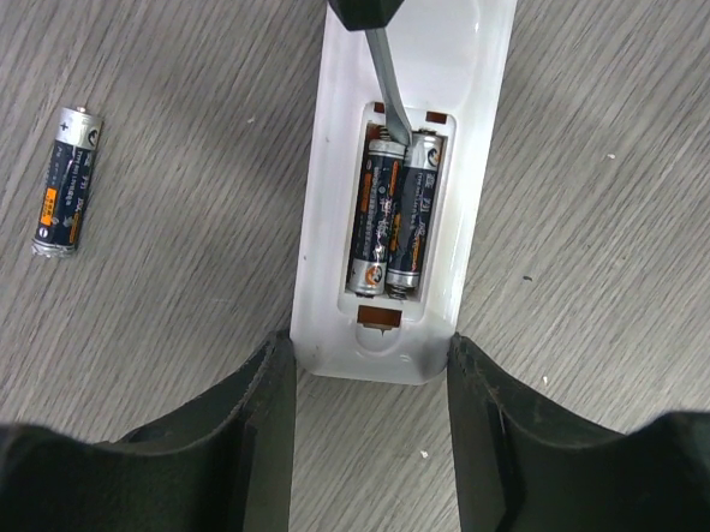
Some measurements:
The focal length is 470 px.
Q1. In the unaltered camera image, is the battery seen at (70, 169) to the right or left of the gripper?
A1. left

Q2. Which border of the image, right or left, is nearer to the battery seen at (70, 169)?
A2. left

